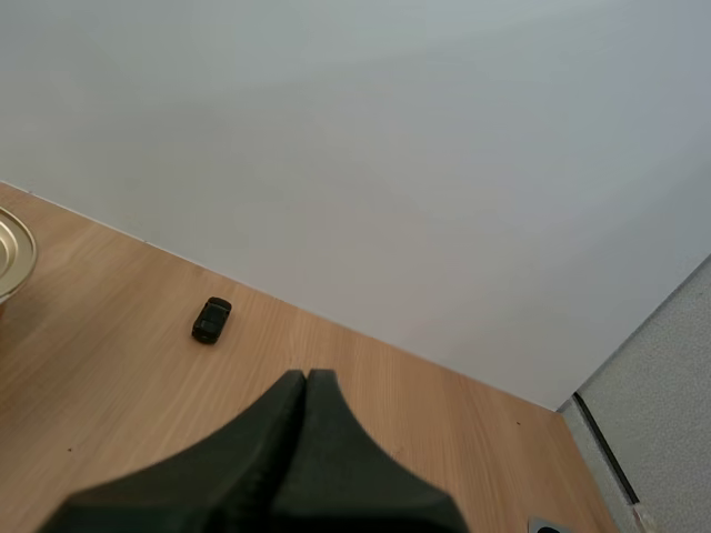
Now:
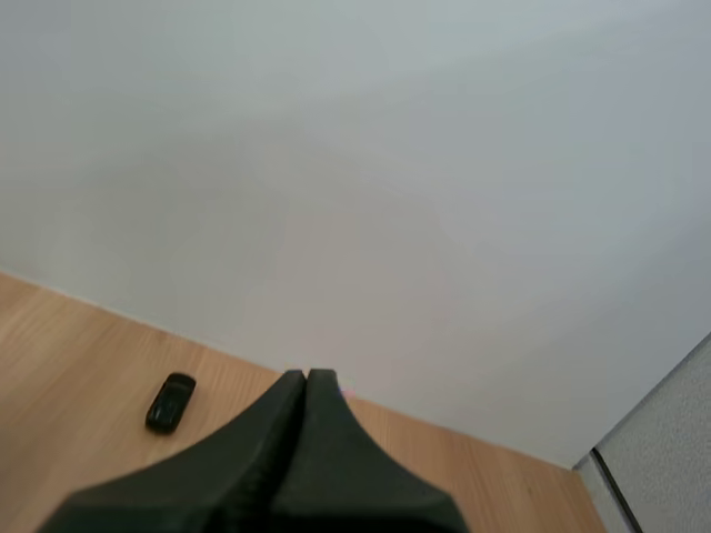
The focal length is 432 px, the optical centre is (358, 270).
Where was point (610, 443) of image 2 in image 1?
[590, 386]
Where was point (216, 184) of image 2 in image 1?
[259, 132]
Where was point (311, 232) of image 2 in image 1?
[339, 178]
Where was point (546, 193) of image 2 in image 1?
[542, 151]
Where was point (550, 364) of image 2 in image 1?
[540, 310]
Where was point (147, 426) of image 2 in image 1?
[193, 337]
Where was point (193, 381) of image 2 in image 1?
[229, 305]
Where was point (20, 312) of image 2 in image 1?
[80, 239]
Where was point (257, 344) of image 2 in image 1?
[282, 282]
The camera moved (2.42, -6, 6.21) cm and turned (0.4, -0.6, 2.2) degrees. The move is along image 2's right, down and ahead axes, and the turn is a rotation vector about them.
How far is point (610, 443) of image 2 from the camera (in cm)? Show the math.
In image 1: (590, 386)
Lens distortion: small
Without the rotation = (590, 386) rotated by (-0.4, 0.6, -2.2) degrees = (601, 381)
Disparity in y = 381 - 443 = -62 px
Pixels from centre = 381 - 270 = 111 px
Depth = (focal length * move down - pixels from centre * move ahead) / disparity = (432 * (-6) - 111 * 6.21) / (-62) = (-2592 - 689.31) / (-62) = -3281.31 / (-62) = 52.9 cm
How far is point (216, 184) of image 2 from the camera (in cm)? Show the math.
In image 1: (259, 132)
Lens distortion: small
Without the rotation = (259, 132) rotated by (-0.4, 0.6, -2.2) degrees = (259, 139)
Disparity in y = 139 - 184 = -45 px
Pixels from centre = 139 - 270 = -131 px
Depth = (focal length * move down - pixels from centre * move ahead) / disparity = (432 * (-6) - (-131) * 6.21) / (-45) = (-2592 - (-813.51)) / (-45) = -1778.49 / (-45) = 39.5 cm
